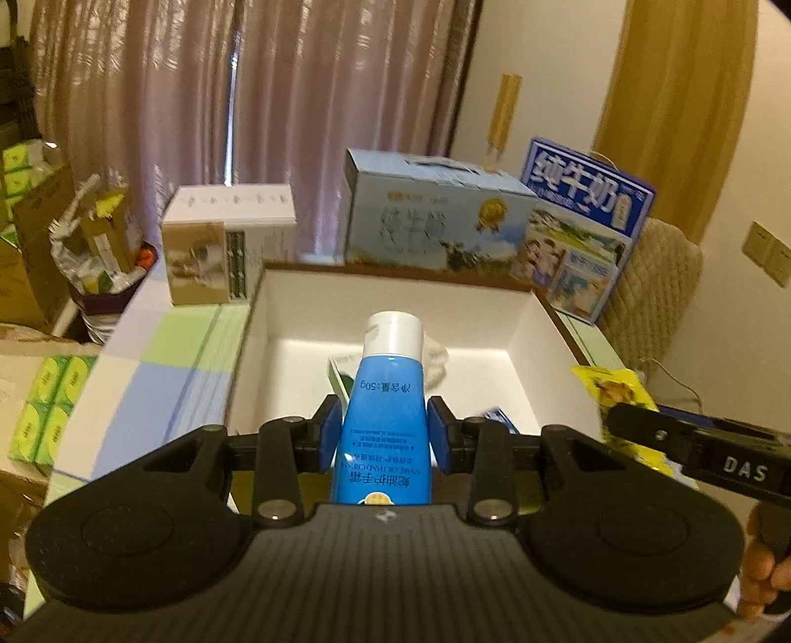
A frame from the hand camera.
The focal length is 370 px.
If the blue hand-cream tube were slid to the white cap at 391,331, which way would it move in the image, down or up?
A: up B: down
A
Is the white cap at 391,331 slimmer than 0.06 metres?
A: Yes B: No
A
